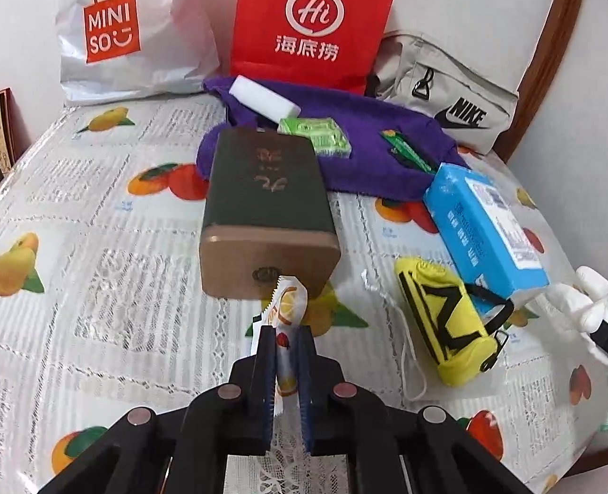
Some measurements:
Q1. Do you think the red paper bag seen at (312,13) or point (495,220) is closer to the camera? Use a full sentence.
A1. Between the red paper bag seen at (312,13) and point (495,220), the one closer to the camera is point (495,220).

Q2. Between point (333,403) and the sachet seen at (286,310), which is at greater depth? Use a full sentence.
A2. Checking point (333,403) against the sachet seen at (286,310), the farther from the camera turns out to be the sachet seen at (286,310).

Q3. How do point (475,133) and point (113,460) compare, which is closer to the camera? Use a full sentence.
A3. In the depth comparison of point (475,133) and point (113,460), the closer one is point (113,460).

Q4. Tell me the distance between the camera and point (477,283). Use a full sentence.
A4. In this image, the depth of point (477,283) is roughly 9.4 inches.

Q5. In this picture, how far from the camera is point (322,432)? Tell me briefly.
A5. Point (322,432) has a depth from the camera of 2.4 inches.

